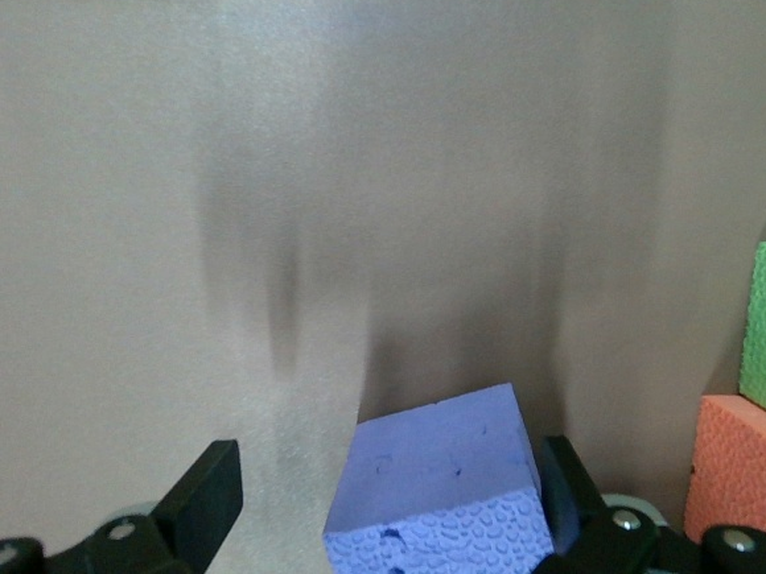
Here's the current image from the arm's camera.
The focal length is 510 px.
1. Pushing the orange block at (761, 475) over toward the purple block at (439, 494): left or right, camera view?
Left
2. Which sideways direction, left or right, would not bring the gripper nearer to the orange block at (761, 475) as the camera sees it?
Left
